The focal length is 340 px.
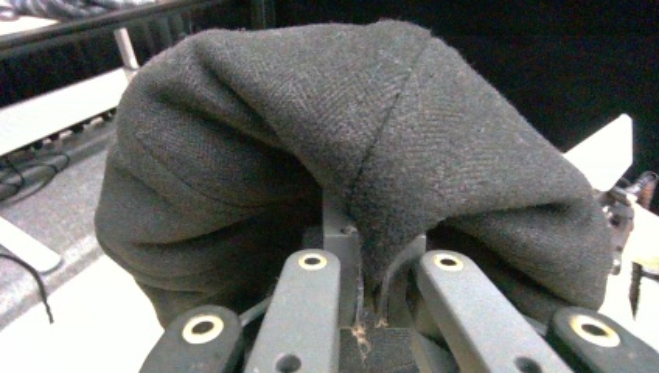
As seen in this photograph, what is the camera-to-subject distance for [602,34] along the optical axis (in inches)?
35.32

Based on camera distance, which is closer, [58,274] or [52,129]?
[58,274]

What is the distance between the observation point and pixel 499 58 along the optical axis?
105.6 centimetres

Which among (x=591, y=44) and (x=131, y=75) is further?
(x=131, y=75)

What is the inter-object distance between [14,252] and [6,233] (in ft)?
0.381

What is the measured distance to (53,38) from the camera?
824 mm

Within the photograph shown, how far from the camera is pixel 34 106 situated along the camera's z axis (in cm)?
132.6

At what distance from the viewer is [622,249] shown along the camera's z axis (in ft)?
1.091

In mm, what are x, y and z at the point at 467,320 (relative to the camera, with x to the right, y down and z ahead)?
(23, 23, 57)

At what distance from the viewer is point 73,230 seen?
1.316 m

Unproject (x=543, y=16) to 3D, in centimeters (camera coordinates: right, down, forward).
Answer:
(59.3, -47.4, 92.9)

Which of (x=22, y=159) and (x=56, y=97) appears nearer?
(x=56, y=97)

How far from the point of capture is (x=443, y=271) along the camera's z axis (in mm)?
73

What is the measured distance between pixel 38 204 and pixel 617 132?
1.877 metres

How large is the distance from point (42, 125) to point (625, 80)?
2059 millimetres

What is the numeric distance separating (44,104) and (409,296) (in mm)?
1769

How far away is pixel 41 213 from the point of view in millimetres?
1380

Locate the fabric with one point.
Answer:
[350, 148]
